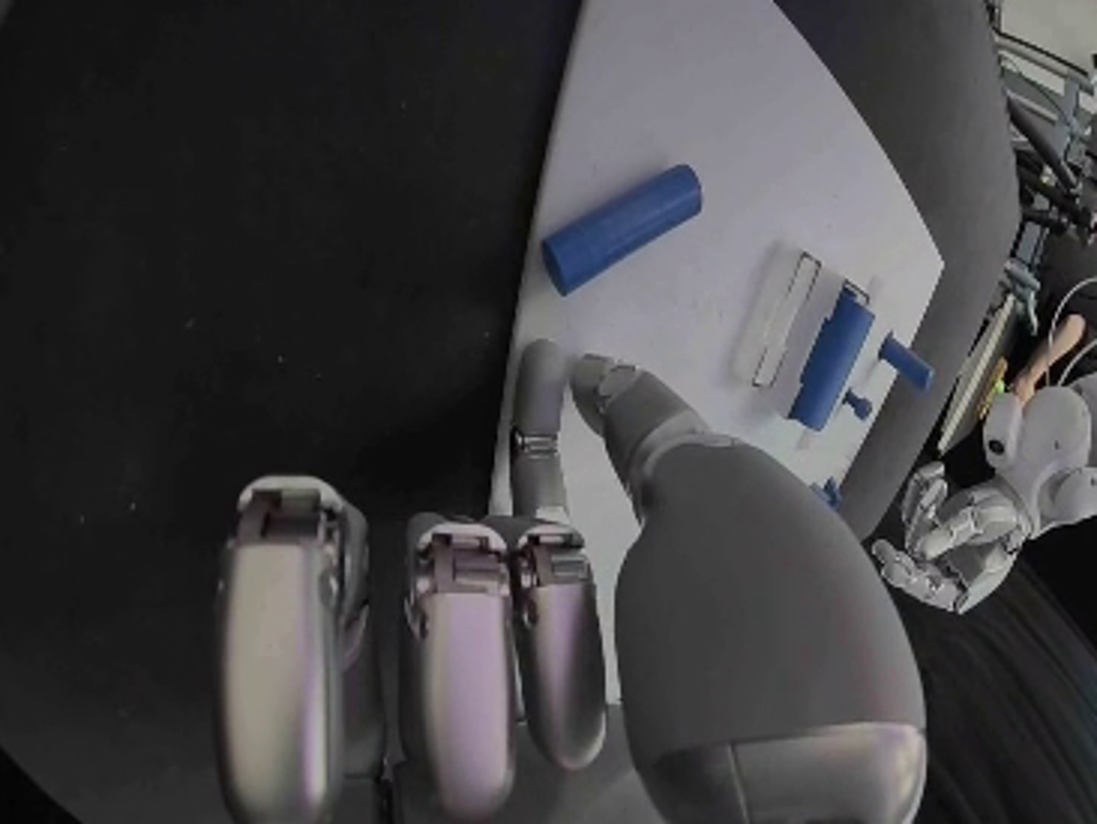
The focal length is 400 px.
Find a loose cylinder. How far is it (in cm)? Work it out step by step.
Location: (624, 226)
Edge pixels: (607, 201), (637, 249)
Size in pixels = sqrt((637 - 607)**2 + (249 - 201)**2) = 57 px
Actual size ~ 1.5 cm
Distance = focal length * actual size / size in pixels = 400 * 1.5 / 57 = 10.5 cm
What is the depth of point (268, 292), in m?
0.079
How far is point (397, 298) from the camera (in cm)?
10.0
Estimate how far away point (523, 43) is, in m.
0.081
